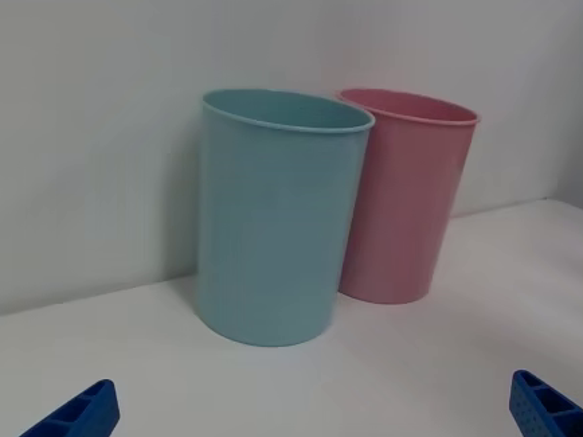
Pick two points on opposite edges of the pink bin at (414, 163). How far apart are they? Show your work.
True span ≈ 25.5 cm
Endpoints: (409, 93), (409, 301)
Span in pixels = 301 - 93 = 208 px
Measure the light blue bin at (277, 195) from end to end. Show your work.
True span ≈ 26.3 cm
Endpoints: (267, 344), (290, 92)
Span in pixels = √((290 - 267)² + (344 - 92)²) = 253 px
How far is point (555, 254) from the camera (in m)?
0.810
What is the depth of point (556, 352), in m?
0.554
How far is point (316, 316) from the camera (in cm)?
51.6
